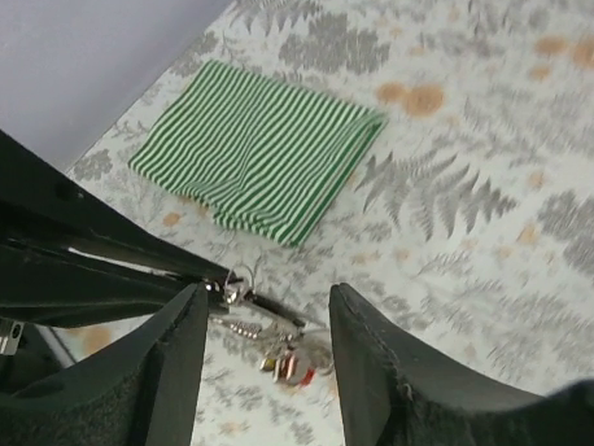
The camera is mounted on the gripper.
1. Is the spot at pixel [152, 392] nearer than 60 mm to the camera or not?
No.
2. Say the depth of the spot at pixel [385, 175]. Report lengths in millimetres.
Around 537 mm.
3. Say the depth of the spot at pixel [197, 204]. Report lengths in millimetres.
Around 599 mm.
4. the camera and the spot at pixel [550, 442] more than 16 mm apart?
Yes.
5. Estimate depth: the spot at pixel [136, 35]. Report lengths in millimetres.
Around 756 mm.
